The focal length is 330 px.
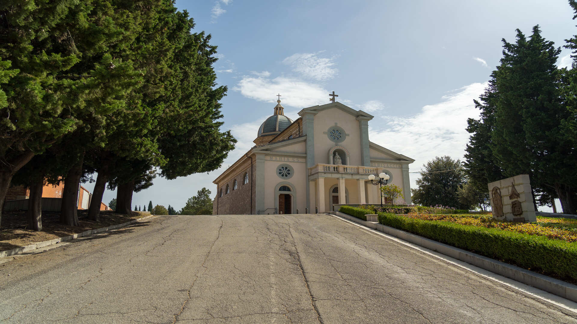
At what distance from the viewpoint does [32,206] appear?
1154cm

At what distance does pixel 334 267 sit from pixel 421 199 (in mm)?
40903

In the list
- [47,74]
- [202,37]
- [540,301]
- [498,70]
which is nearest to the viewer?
[540,301]

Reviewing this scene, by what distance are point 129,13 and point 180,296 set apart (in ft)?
27.2

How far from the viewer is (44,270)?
23.0ft

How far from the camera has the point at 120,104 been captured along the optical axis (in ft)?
27.8

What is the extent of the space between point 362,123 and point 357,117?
29.6 inches

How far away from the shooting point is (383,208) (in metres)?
17.8

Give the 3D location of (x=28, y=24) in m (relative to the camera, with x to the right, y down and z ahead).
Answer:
(-5.23, -2.77, 6.62)

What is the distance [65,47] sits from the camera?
8.02 m

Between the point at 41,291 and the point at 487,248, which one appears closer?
the point at 41,291

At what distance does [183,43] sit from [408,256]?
489 inches

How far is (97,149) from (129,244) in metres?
5.22

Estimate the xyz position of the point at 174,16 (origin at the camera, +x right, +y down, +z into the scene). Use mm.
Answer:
(-4873, -6225, 14125)

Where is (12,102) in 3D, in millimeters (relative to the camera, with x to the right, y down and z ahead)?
(-5484, -1184, 6543)

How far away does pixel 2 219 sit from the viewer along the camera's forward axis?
1405cm

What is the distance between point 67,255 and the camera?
8562 mm

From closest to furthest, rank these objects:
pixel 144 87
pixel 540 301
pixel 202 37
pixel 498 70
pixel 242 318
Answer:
pixel 242 318
pixel 540 301
pixel 144 87
pixel 202 37
pixel 498 70

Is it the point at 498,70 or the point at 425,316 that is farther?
the point at 498,70

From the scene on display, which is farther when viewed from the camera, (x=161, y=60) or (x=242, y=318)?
(x=161, y=60)

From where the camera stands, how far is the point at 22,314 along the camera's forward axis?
15.5ft

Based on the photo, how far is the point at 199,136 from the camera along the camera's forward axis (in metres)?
17.2

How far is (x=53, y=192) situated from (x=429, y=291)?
1184 inches
